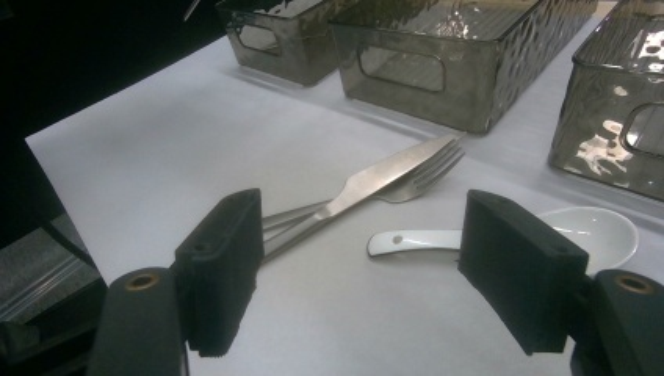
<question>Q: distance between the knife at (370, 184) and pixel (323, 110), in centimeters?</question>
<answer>I get 12.7 centimeters.</answer>
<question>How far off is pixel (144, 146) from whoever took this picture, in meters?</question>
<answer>It's roughly 0.368 meters from the lens.</answer>
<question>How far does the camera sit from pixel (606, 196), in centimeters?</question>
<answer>Estimated at 20.6 centimeters.</answer>
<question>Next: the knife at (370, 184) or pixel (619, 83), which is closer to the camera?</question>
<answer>Going with pixel (619, 83).</answer>
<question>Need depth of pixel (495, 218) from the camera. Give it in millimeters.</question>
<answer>Approximately 83 millimeters.</answer>
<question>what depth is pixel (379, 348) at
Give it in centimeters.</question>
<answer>It's about 17.2 centimeters away.</answer>
